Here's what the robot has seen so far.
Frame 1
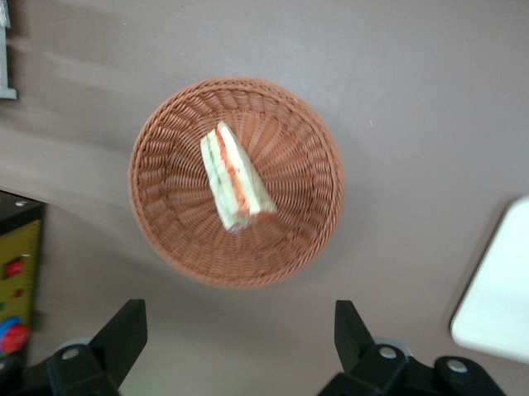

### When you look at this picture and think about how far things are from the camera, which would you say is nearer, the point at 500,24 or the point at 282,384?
point at 500,24

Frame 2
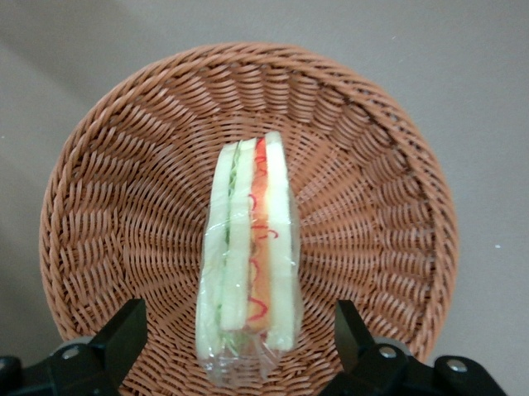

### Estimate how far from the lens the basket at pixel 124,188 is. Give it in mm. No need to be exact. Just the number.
262

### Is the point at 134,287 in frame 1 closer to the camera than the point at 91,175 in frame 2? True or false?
false

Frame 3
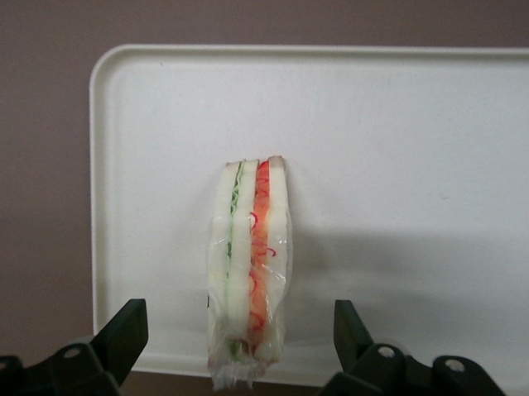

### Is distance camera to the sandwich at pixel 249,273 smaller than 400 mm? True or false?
true

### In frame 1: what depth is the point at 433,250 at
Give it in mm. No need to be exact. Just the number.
508

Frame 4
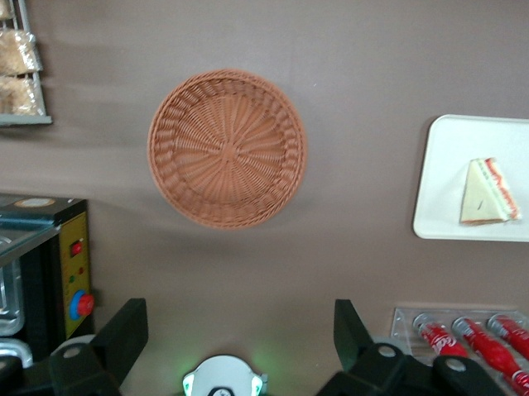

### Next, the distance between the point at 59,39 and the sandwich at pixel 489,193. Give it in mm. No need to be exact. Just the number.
867

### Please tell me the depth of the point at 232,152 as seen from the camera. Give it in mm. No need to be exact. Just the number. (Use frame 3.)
256

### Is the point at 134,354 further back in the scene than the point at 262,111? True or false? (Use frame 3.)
false

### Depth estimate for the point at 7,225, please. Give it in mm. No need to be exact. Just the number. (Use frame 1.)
431

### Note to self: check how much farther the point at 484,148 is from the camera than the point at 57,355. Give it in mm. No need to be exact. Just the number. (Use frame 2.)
160

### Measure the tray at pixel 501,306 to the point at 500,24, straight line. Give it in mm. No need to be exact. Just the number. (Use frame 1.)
431

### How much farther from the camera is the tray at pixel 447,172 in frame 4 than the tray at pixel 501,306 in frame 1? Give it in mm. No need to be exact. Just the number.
152

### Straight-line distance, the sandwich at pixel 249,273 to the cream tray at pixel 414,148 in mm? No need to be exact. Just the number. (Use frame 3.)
159

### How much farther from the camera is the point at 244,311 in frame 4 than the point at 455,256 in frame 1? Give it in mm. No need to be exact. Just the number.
224

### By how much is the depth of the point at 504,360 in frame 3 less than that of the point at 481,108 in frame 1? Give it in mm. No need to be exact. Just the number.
201

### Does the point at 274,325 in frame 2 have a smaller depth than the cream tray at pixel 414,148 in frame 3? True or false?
true

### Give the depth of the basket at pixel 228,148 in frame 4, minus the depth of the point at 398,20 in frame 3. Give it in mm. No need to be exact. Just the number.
392

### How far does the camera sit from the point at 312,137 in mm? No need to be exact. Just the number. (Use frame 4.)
650

